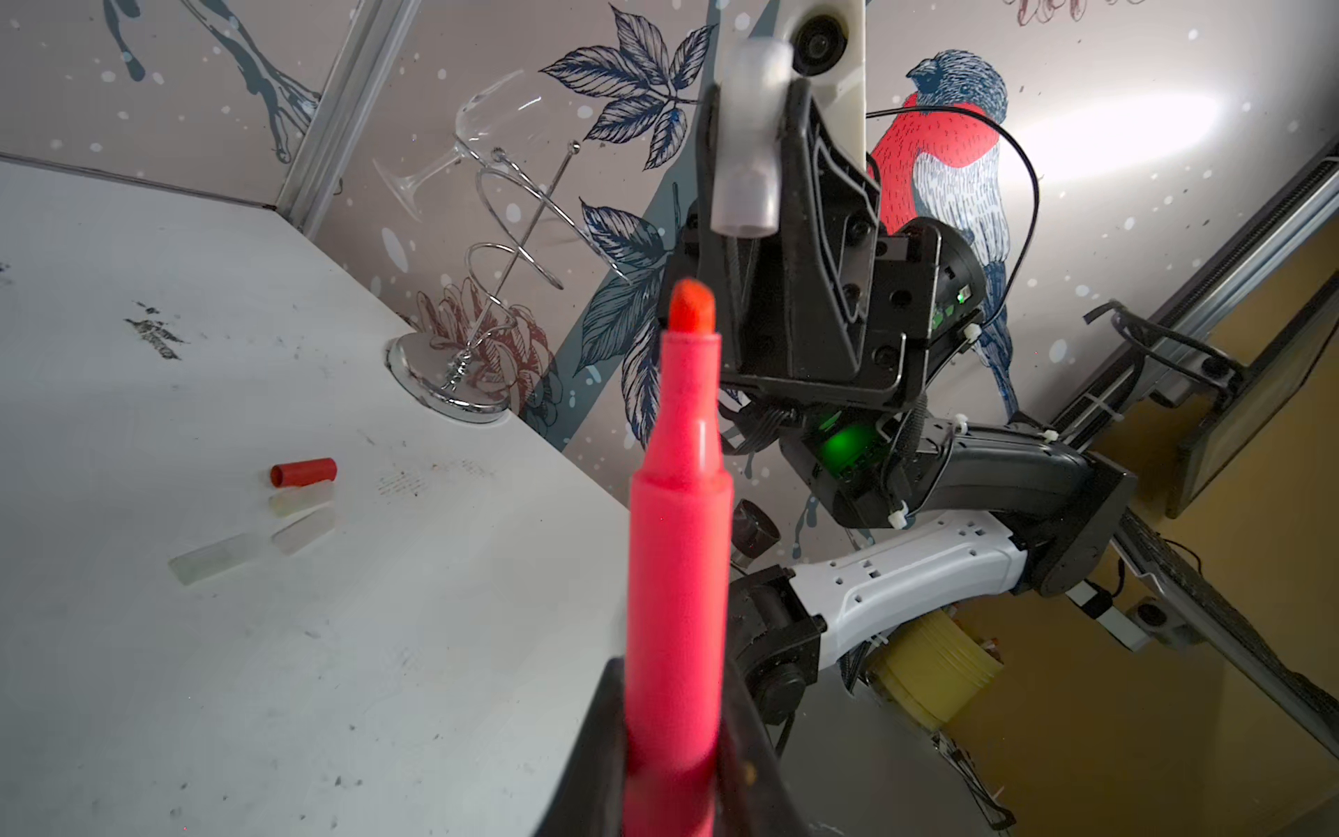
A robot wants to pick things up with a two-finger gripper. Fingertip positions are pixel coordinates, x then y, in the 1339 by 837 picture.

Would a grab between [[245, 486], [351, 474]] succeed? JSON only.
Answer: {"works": true}

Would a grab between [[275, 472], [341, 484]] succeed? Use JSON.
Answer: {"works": false, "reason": "finger_hits_object"}

